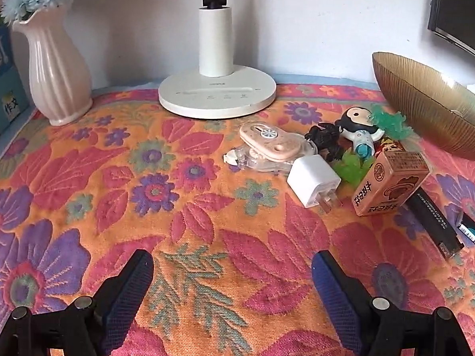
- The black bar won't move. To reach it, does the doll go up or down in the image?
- Down.
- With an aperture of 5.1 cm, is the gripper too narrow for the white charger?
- No.
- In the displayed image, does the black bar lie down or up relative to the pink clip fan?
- Down.
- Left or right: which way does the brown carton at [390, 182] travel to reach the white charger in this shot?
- Left.
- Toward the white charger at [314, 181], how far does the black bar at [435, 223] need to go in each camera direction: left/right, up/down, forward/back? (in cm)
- Left: 11.1 cm / up: 3.4 cm / forward: 1.4 cm.
